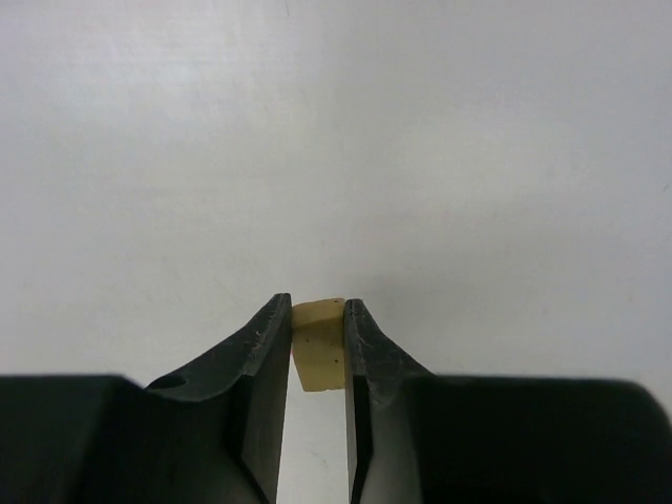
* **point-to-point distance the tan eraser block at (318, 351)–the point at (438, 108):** 14.5 centimetres
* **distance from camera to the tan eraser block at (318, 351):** 13.9 centimetres
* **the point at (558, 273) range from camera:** 24.1 centimetres
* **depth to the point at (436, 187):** 22.4 centimetres
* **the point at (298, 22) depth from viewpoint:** 20.0 centimetres
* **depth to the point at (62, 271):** 22.5 centimetres
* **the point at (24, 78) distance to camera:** 20.0 centimetres
